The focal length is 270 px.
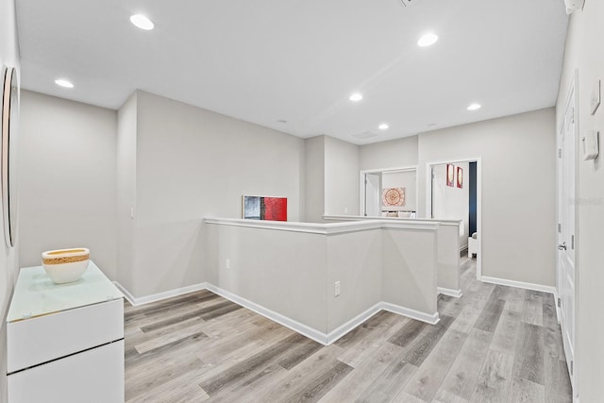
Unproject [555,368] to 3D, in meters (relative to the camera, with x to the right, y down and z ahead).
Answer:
(1.88, 1.24, 2.01)

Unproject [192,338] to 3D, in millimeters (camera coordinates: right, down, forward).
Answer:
(-1003, 1259, 2498)

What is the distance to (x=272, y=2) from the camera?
1.89m

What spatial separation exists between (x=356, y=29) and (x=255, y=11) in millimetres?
799

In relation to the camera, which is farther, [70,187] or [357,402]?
[70,187]

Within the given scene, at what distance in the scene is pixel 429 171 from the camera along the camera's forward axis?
5.05m

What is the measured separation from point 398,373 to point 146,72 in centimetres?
364

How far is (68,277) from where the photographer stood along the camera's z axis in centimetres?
161

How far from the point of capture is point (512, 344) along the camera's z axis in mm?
2365

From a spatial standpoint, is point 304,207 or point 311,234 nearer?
point 311,234

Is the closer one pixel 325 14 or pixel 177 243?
pixel 325 14

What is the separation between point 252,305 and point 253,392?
4.47 ft

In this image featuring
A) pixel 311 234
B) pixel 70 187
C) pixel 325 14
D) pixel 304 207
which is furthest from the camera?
pixel 304 207

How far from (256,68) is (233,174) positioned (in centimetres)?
191

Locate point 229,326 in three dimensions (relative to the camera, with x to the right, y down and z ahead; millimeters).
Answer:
(-726, 1252, 2729)

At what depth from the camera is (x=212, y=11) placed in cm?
198

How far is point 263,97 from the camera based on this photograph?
3.59 metres

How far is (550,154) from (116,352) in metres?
5.27

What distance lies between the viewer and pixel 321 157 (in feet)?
17.9

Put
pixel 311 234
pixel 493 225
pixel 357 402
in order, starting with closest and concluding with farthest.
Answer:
1. pixel 357 402
2. pixel 311 234
3. pixel 493 225

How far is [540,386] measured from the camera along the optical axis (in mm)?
1826

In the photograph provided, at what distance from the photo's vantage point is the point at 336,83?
3170mm

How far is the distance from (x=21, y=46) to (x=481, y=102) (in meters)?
5.08
